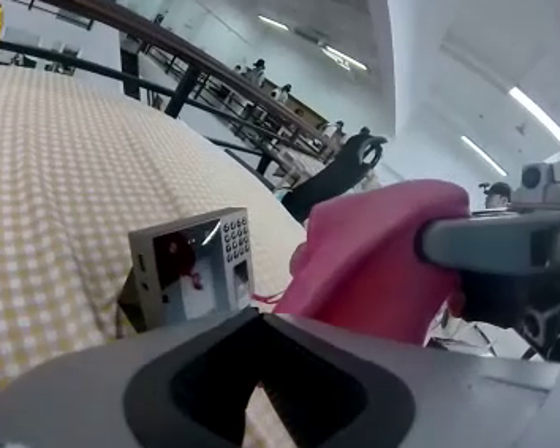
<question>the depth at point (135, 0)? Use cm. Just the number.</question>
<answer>433.0</answer>
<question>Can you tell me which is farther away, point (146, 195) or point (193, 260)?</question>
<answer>point (146, 195)</answer>
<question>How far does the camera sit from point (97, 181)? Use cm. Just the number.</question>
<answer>32.4</answer>
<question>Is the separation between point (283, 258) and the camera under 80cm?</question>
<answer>Yes</answer>
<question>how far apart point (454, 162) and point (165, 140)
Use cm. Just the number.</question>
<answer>762.5</answer>
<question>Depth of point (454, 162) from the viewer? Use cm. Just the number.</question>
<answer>589.5</answer>
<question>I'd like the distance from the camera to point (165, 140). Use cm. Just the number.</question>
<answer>58.7</answer>
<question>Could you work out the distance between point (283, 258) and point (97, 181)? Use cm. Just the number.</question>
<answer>40.8</answer>
